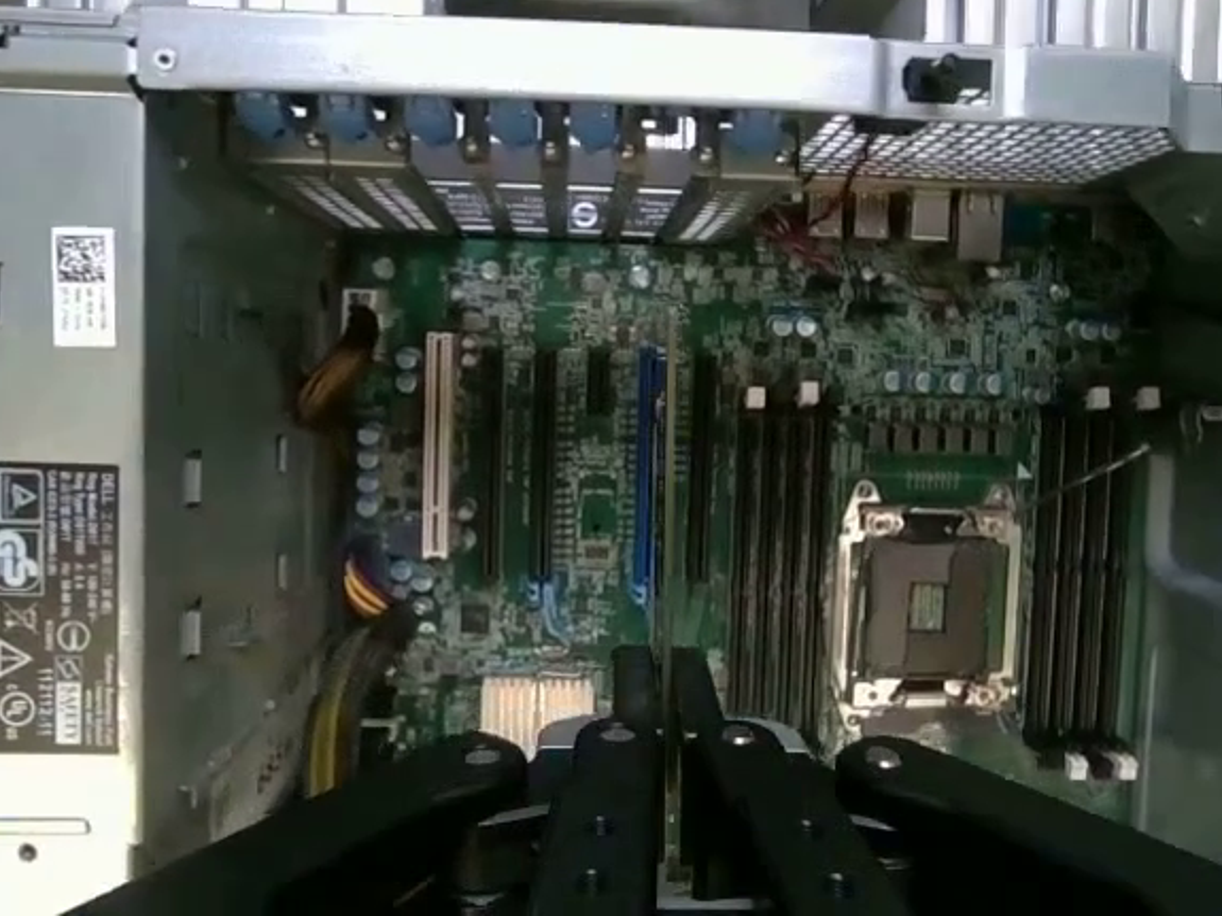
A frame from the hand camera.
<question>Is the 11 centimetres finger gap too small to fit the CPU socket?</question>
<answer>No</answer>
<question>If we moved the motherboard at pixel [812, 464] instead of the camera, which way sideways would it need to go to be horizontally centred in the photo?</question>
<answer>left</answer>
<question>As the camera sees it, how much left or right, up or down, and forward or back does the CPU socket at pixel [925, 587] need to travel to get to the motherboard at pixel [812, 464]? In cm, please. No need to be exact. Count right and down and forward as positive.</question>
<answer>(-5, -5, 0)</answer>
